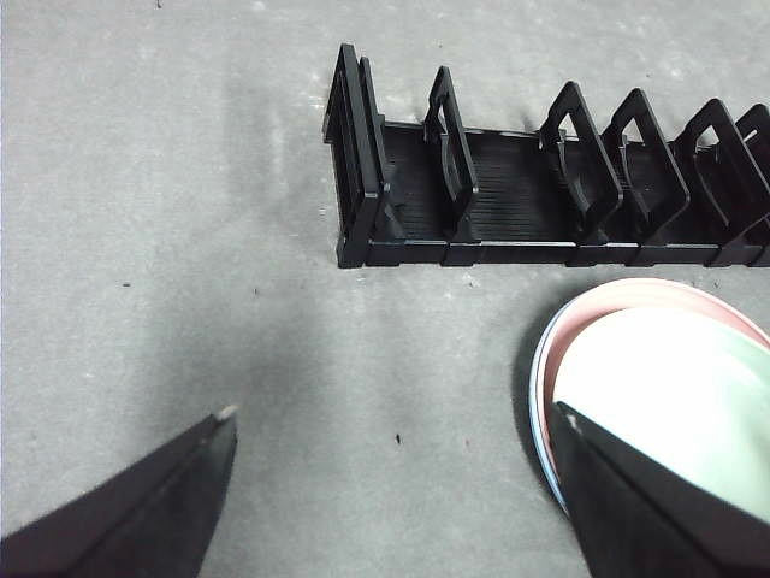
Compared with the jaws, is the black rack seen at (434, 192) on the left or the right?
Right.
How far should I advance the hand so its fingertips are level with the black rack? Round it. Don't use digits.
Twenty-nine centimetres.
